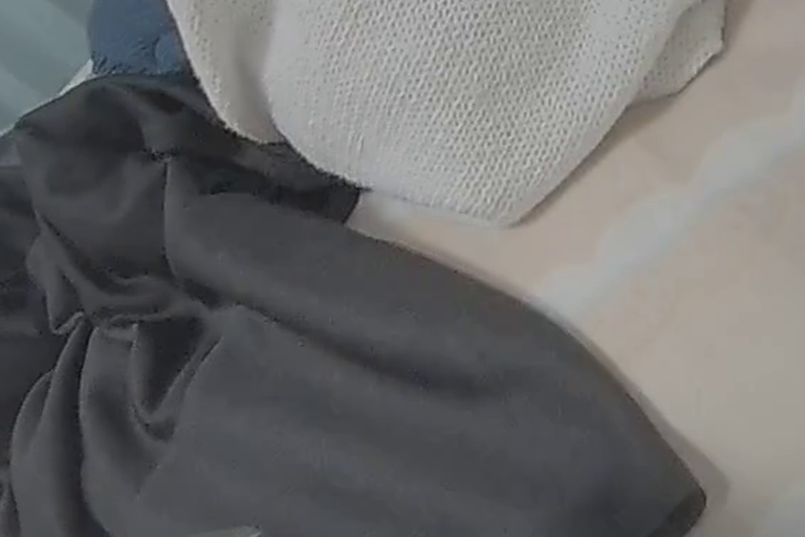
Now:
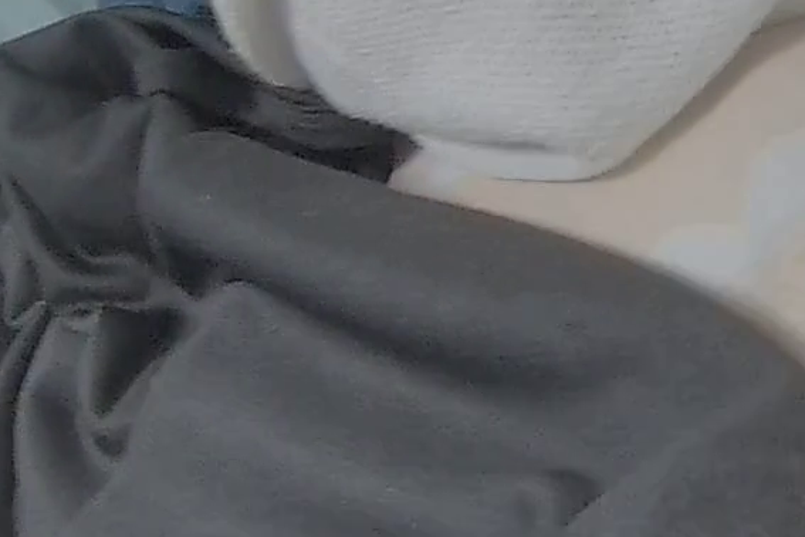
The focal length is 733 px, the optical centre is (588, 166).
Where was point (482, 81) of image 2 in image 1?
[418, 168]
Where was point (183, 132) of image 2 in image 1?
[194, 195]
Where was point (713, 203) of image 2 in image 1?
[581, 250]
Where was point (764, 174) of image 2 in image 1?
[613, 247]
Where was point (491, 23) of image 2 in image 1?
[422, 128]
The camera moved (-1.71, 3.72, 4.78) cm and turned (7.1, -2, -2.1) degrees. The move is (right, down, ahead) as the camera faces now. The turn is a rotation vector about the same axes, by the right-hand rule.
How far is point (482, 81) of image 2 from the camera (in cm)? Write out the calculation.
Match in image 1: (418, 168)
Lens distortion: small
Without the rotation = (418, 168) rotated by (-7.1, 2, 2.1) degrees = (442, 253)
Shift in y = 253 - 81 = 172 px
Pixels from centre = 253 - 166 = 87 px
Depth = (focal length * move down - pixels from centre * move ahead) / shift = (733 * 3.72 - 87 * 4.78) / 172 = (2726.76 - 415.86) / 172 = 2310.9 / 172 = 13.4 cm
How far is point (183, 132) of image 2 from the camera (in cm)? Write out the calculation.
Match in image 1: (194, 195)
Lens distortion: too large to triangulate
Estimated depth: about 15.7 cm
